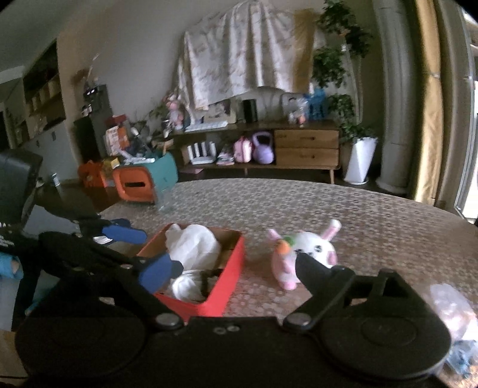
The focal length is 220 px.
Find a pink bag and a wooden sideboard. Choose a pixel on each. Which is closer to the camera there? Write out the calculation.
Pink bag: pixel (242, 149), depth ≈ 176.2 cm
Wooden sideboard: pixel (305, 149), depth ≈ 159.1 cm
Comparison: 159.1 < 176.2
Closer to the camera: wooden sideboard
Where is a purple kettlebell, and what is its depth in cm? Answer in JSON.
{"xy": [263, 148], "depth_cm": 170.1}
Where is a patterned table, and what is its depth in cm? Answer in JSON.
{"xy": [299, 203], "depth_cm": 59.8}
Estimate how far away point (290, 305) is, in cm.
32.5
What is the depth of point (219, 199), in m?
0.676
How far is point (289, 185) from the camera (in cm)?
70.0
